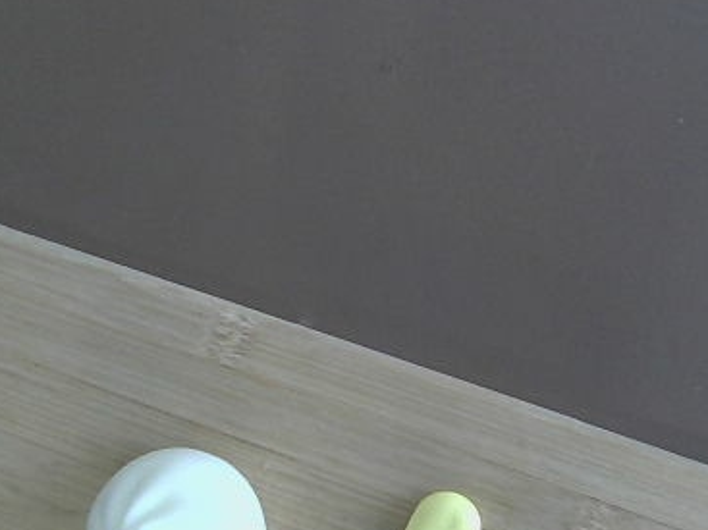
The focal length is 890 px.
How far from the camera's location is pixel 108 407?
31.5 cm

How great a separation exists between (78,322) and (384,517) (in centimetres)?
12.7

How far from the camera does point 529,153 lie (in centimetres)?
30.2

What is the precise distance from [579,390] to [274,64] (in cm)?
15.6

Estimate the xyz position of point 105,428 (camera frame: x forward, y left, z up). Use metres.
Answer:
(0.315, 0.087, -0.058)

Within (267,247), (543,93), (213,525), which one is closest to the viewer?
(213,525)

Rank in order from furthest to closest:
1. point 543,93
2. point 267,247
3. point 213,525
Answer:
point 267,247 → point 543,93 → point 213,525

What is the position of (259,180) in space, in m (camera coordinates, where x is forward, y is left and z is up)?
(0.322, 0.034, 0.030)

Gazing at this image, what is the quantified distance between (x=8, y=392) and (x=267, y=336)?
0.098 meters

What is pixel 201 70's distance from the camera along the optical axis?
0.328m

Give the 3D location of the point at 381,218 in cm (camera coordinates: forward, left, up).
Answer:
(31.2, -1.0, 1.6)

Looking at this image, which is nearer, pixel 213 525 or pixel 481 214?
pixel 213 525

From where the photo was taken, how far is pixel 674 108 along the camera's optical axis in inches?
11.48

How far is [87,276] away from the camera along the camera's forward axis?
1.044ft

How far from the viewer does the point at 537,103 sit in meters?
0.301

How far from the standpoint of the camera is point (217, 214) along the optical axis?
32.5cm

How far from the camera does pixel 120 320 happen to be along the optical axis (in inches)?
12.40

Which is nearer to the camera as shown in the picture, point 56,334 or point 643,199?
point 643,199

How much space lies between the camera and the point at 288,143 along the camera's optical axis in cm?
32.0

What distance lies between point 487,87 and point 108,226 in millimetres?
146

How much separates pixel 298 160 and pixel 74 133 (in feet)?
0.284

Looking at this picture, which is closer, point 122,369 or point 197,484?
point 197,484

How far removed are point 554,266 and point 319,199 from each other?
8.5 centimetres
